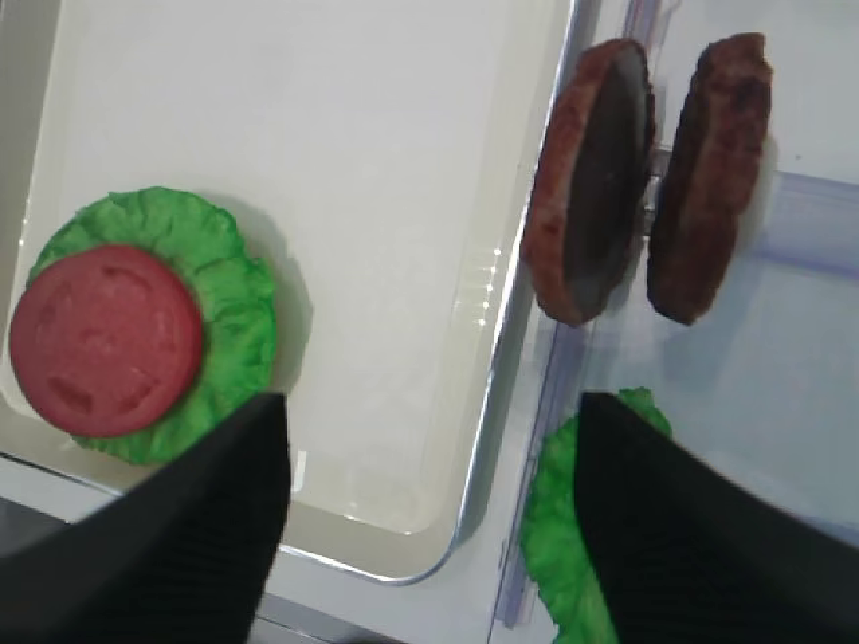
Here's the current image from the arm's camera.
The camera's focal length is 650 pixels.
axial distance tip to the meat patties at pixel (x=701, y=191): 6 cm.
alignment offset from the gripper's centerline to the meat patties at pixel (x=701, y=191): Right: 7 cm / up: 3 cm.
